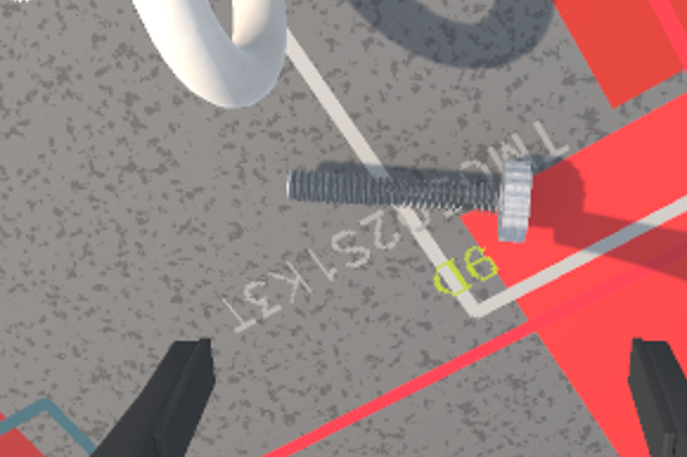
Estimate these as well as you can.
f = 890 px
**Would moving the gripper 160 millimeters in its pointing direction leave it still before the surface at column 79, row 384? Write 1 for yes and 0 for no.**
0

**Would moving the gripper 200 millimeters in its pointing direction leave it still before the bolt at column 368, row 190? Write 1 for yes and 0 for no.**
0

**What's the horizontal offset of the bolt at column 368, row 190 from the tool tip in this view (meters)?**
0.015 meters left.

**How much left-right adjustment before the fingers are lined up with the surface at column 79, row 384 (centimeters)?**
Roughly 9.8 centimeters left for the surface at column 79, row 384.

